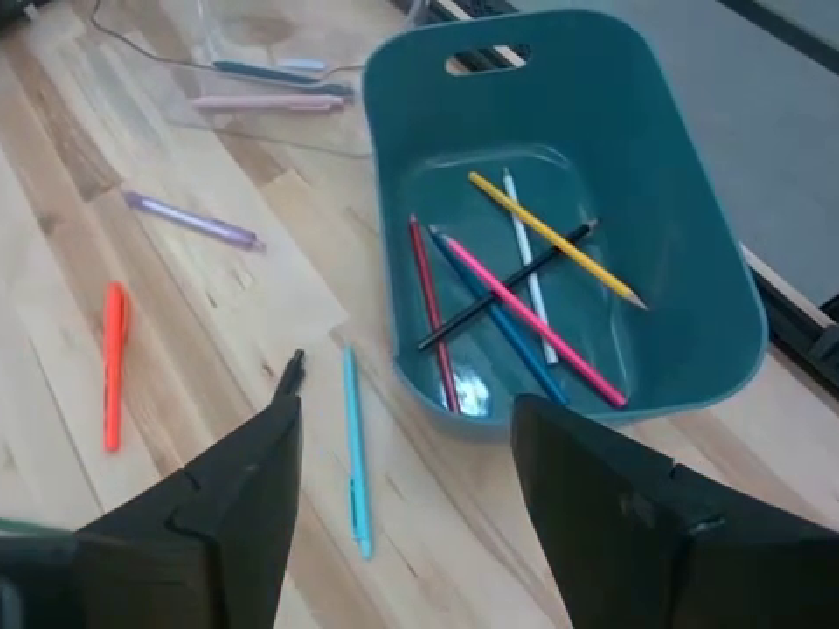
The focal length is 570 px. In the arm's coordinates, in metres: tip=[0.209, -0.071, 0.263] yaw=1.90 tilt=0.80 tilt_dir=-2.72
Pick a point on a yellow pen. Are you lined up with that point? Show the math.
Yellow pen: at (478, 180)
Where the gripper would land, going straight down: (408, 530)
Offset right in the image ≈ 0.066 m
Offset up in the image ≈ 0.265 m
Image right, in the arm's axes = (cos(yaw), sin(yaw)) = (cos(1.90), sin(1.90)) = (-0.323, 0.946)
Image up, in the arm's axes = (-sin(yaw), cos(yaw)) = (-0.946, -0.323)
Move = offset right · image right + offset up · image up = 0.066 · (-0.323, 0.946) + 0.265 · (-0.946, -0.323) = (-0.272, -0.023) m
New position = tip + move = (0.209, -0.071) + (-0.272, -0.023) = (-0.063, -0.094) m
Length of the move = √((-0.272)² + (-0.023)²) = 0.273 m
Lined up (within 0.02 m)? 0.273 ≥ 0.02, so no
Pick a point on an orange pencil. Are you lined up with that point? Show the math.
Orange pencil: at (116, 324)
Where the gripper would land, going straight down: (408, 530)
Offset right in the image ≈ -0.221 m
Offset up in the image ≈ 0.152 m
Image right, in the arm's axes = (cos(yaw), sin(yaw)) = (cos(1.90), sin(1.90)) = (-0.323, 0.946)
Image up, in the arm's axes = (-sin(yaw), cos(yaw)) = (-0.946, -0.323)
Move = offset right · image right + offset up · image up = -0.221 · (-0.323, 0.946) + 0.152 · (-0.946, -0.323) = (-0.072, -0.258) m
New position = tip + move = (0.209, -0.071) + (-0.072, -0.258) = (0.137, -0.329) m
Length of the move = √((-0.072)² + (-0.258)²) = 0.268 m
Lined up (within 0.02 m)? 0.268 ≥ 0.02, so no
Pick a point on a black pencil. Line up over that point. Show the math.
Black pencil: at (453, 324)
Where the gripper would land, going straight down: (408, 530)
Offset right in the image ≈ 0.037 m
Offset up in the image ≈ 0.140 m
Image right, in the arm's axes = (cos(yaw), sin(yaw)) = (cos(1.90), sin(1.90)) = (-0.323, 0.946)
Image up, in the arm's axes = (-sin(yaw), cos(yaw)) = (-0.946, -0.323)
Move = offset right · image right + offset up · image up = 0.037 · (-0.323, 0.946) + 0.140 · (-0.946, -0.323) = (-0.144, -0.010) m
New position = tip + move = (0.209, -0.071) + (-0.144, -0.010) = (0.065, -0.081) m
Length of the move = √((-0.144)² + (-0.010)²) = 0.144 m
Lined up before moving (within 0.02 m)? 0.144 ≥ 0.02, so no
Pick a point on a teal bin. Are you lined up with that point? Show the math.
Teal bin: at (567, 119)
Where the gripper would land, going straight down: (408, 530)
Offset right in the image ≈ 0.133 m
Offset up in the image ≈ 0.293 m
Image right, in the arm's axes = (cos(yaw), sin(yaw)) = (cos(1.90), sin(1.90)) = (-0.323, 0.946)
Image up, in the arm's axes = (-sin(yaw), cos(yaw)) = (-0.946, -0.323)
Move = offset right · image right + offset up · image up = 0.133 · (-0.323, 0.946) + 0.293 · (-0.946, -0.323) = (-0.320, 0.031) m
New position = tip + move = (0.209, -0.071) + (-0.320, 0.031) = (-0.111, -0.040) m
Length of the move = √((-0.320)² + 0.031²) = 0.321 m
Lined up (within 0.02 m)? 0.321 ≥ 0.02, so no
